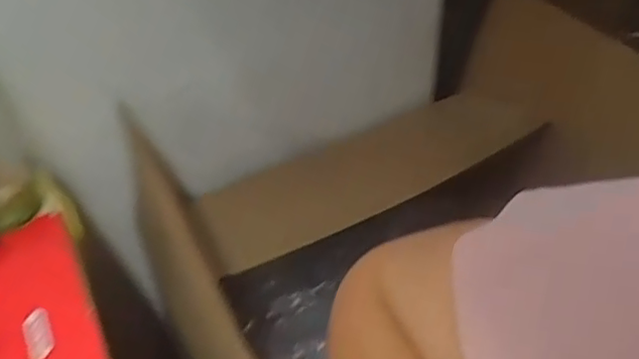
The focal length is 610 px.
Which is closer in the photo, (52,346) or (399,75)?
(52,346)

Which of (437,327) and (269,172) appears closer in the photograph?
(437,327)

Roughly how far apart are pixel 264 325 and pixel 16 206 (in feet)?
1.14

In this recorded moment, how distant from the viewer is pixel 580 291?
0.23 meters

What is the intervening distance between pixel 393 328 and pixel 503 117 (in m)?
0.59

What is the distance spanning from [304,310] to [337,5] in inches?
16.58

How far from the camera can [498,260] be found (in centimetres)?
26.1

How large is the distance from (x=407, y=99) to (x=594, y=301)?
860 millimetres

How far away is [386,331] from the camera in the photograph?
0.32 m

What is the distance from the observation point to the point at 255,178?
0.79 meters

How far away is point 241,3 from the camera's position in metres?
0.92

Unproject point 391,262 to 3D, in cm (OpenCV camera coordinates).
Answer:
(3.9, 4.4, 32.7)

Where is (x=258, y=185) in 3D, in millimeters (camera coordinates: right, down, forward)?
(-79, 7, 794)

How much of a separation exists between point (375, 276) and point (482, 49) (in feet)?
1.78

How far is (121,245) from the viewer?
804 mm

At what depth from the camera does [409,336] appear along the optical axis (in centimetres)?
31.1

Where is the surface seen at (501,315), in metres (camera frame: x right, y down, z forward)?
(0.076, 0.056, 0.255)

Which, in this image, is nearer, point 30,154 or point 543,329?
point 543,329

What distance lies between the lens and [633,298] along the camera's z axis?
208 millimetres

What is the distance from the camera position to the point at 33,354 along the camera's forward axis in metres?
0.48

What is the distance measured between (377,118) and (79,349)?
0.74 meters

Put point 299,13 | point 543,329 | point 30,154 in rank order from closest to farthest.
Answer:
point 543,329 → point 30,154 → point 299,13

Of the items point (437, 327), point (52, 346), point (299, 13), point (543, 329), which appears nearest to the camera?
point (543, 329)
